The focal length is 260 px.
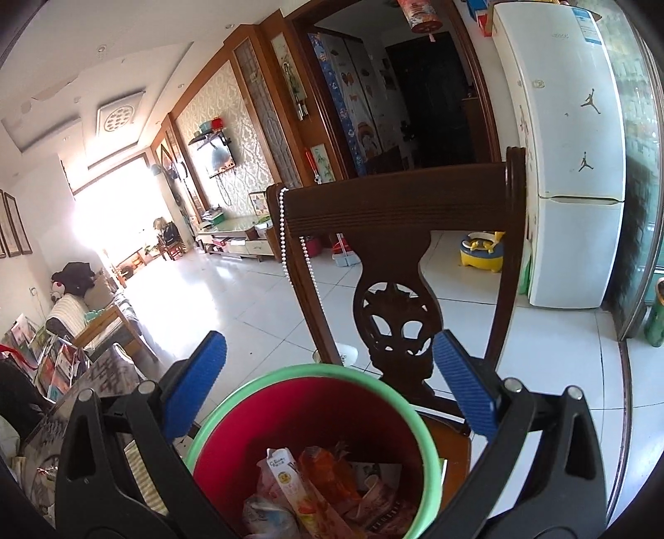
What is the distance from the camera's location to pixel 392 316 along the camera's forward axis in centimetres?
41.2

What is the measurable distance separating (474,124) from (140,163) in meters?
5.490

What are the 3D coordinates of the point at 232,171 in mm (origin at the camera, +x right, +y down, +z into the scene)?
(-1203, -1090, 2841)

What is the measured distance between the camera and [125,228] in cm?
367.5

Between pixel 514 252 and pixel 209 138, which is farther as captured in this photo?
pixel 209 138

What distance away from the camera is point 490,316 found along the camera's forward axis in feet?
3.708

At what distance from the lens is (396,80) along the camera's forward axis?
282.2 centimetres

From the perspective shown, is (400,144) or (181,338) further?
(400,144)

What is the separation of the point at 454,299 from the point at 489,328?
0.309m

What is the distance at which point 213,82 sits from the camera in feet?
7.143

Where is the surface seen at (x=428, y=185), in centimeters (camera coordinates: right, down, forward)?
(12.5, -9.5, 30.0)

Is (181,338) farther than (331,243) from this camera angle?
No

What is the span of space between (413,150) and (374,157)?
3.927 ft

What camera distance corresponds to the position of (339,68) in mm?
1874

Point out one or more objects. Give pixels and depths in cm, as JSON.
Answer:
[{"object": "carved wooden chair", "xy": [398, 265], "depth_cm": 37.4}, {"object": "tall drink carton", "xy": [286, 477], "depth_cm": 18.9}]

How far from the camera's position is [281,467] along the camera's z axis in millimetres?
198

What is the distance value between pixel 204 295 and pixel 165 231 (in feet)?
8.554

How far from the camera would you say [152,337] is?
201.3 centimetres
